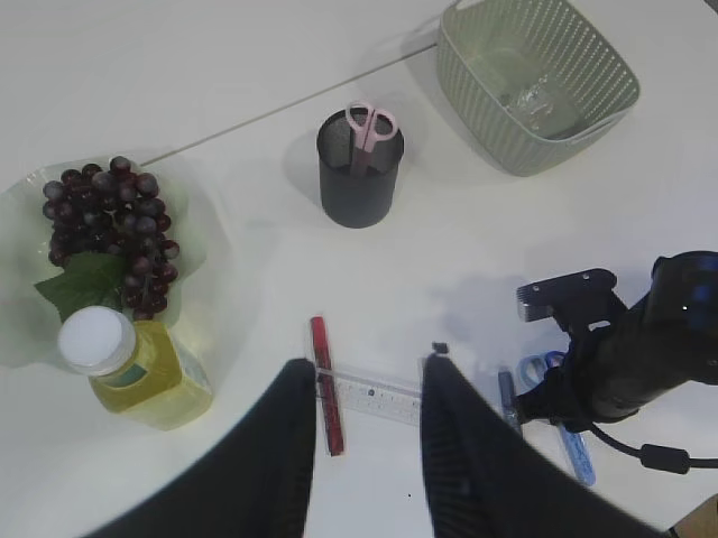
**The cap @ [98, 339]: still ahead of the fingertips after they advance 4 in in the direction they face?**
yes

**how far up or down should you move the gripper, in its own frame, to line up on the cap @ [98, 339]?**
3.8 in down

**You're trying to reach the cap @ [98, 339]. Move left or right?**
left

